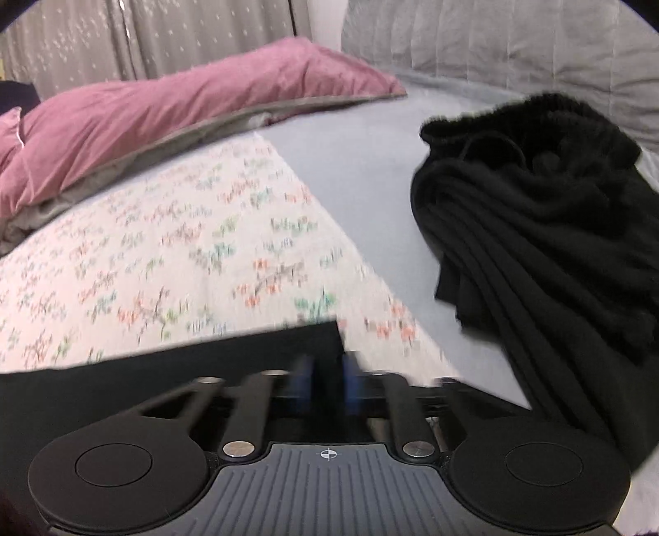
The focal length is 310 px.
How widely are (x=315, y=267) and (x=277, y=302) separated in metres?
0.042

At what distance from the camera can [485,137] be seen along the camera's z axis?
0.585ft

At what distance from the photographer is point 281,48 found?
58.6 cm

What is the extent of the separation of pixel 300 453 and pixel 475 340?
140mm

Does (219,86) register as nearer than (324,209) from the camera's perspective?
No

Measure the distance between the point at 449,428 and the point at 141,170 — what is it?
0.683m

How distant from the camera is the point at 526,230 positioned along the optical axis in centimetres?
14.1

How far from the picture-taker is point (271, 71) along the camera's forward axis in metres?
0.539

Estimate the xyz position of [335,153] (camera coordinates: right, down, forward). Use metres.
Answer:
(-0.002, -0.191, 0.409)

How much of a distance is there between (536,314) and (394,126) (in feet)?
1.490

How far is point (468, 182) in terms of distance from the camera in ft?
0.595

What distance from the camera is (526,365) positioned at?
0.132 meters

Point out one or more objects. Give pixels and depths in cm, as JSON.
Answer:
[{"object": "floral sheet", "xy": [165, 248], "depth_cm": 28.2}, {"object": "pants", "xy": [247, 355], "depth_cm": 14.6}]

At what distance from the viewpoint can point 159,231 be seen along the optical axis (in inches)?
12.14

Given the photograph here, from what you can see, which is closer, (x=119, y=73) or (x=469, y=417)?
(x=469, y=417)

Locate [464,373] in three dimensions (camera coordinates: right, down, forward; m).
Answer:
(0.069, 0.046, 0.151)

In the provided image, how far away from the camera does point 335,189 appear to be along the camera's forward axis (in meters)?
0.325

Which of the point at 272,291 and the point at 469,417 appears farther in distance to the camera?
the point at 272,291
